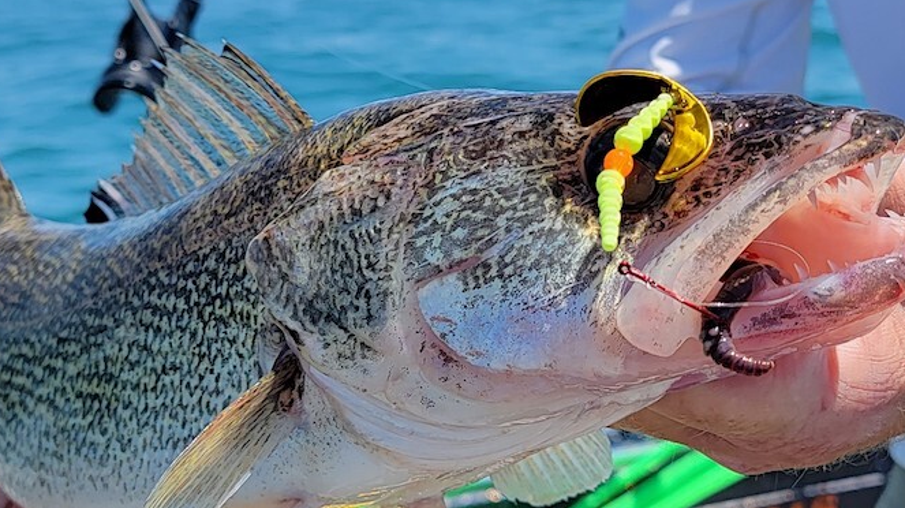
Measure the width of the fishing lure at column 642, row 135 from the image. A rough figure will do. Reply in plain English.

To fit around the fishing lure at column 642, row 135, the fingers should spread 3 cm.

